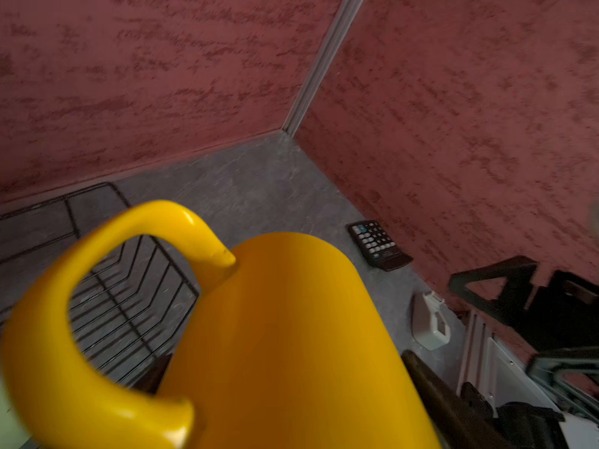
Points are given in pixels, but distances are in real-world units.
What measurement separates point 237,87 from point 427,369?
575 millimetres

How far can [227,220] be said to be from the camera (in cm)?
50.1

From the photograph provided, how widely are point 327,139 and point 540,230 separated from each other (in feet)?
1.786

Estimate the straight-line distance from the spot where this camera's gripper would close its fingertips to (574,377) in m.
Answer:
0.193

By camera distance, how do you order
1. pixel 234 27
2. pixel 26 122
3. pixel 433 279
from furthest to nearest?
pixel 433 279 > pixel 234 27 > pixel 26 122

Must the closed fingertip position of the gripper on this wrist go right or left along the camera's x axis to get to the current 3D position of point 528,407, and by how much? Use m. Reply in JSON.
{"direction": "right", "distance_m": 0.364}

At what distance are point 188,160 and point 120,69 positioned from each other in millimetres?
211

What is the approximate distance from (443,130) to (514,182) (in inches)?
7.08

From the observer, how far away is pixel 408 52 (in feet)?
1.901

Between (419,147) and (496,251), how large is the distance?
0.987 ft

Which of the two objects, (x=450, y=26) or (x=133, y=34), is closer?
(x=133, y=34)

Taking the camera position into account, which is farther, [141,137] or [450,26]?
[450,26]

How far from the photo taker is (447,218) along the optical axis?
0.671 metres

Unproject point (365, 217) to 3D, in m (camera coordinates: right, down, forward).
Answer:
(0.206, -0.021, 0.805)

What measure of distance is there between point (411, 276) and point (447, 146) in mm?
313

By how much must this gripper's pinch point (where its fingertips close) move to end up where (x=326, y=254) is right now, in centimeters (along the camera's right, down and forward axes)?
(1.6, -3.8, 0.8)

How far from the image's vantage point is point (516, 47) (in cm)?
48.5

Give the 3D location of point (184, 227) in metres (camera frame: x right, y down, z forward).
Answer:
(-0.037, 0.001, 0.079)

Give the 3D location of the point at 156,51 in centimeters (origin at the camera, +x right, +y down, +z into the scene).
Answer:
(-20.9, -23.6, 35.3)

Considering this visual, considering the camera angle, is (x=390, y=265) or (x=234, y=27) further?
(x=390, y=265)

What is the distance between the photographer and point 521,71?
0.494m

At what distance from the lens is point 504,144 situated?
1.803 ft

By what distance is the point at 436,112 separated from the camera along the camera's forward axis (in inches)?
23.38

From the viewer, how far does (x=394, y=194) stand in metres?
0.723

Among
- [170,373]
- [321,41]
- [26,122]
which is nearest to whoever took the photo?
[170,373]

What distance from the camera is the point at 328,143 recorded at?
78.0 centimetres

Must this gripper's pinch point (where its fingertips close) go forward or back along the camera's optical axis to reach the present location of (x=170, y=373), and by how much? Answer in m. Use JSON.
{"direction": "back", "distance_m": 0.025}
